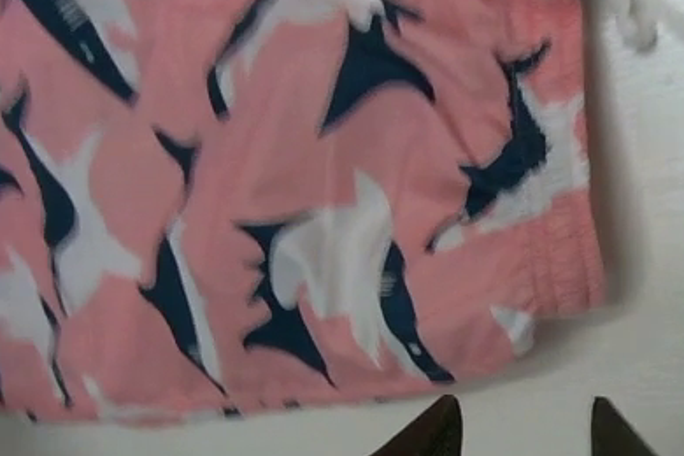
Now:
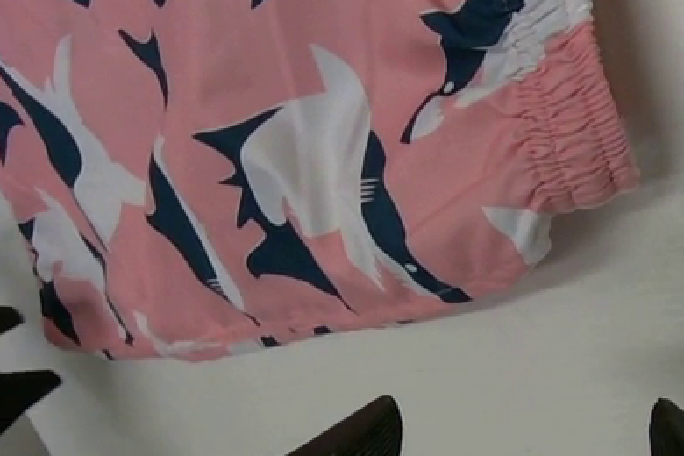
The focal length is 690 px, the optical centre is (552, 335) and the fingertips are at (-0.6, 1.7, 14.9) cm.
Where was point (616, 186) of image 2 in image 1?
[589, 304]
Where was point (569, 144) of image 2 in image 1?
[562, 270]
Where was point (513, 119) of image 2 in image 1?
[521, 247]
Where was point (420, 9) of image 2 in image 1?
[458, 161]
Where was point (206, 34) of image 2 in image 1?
[269, 148]
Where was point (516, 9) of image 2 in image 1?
[532, 173]
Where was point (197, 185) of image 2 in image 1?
[214, 265]
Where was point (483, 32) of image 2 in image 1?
[503, 183]
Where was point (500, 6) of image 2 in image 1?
[521, 168]
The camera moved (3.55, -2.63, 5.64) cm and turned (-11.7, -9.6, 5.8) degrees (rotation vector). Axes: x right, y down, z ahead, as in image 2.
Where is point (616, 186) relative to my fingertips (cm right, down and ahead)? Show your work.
Match in image 1: (589, 304)
Lens distortion: small
Without the rotation = (589, 304) rotated by (11.7, 9.6, -5.8) degrees = (699, 147)
Shift in x = 699 - 616 = 83 px
Pixels from centre = 699 - 552 = 147 px
Depth = (focal length · move right - pixels from centre · move ahead) / shift = (690 · 3.55 - 147 · 5.64) / 83 = (2449.5 - 829.08) / 83 = 1620.42 / 83 = 19.5 cm
Right of the camera = (x - centre x) · depth / focal length = (616 - 552) · 19.5 / 690 = 1.8 cm
Down from the camera = (y - centre y) · depth / focal length = (186 - 335) · 19.5 / 690 = -4.2 cm
Offset = (right, down, depth) - fingertips = (1.8, -4.2, 19.5) - (-0.6, 1.7, 14.9) = (2.4, -5.9, 4.6) cm
Between the fingers? no
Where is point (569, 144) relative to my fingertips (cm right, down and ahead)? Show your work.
Match in image 1: (562, 270)
Lens distortion: small
Without the rotation = (562, 270) rotated by (11.7, 9.6, -5.8) degrees = (668, 114)
Shift in x = 668 - 569 = 99 px
Pixels from centre = 668 - 552 = 116 px
Depth = (focal length · move right - pixels from centre · move ahead) / shift = (690 · 3.55 - 116 · 5.64) / 99 = (2449.5 - 654.24) / 99 = 1795.26 / 99 = 18.1 cm
Right of the camera = (x - centre x) · depth / focal length = (569 - 552) · 18.1 / 690 = 0.4 cm
Down from the camera = (y - centre y) · depth / focal length = (144 - 335) · 18.1 / 690 = -5.0 cm
Offset = (right, down, depth) - fingertips = (0.4, -5.0, 18.1) - (-0.6, 1.7, 14.9) = (1.0, -6.7, 3.2) cm
Between the fingers? no
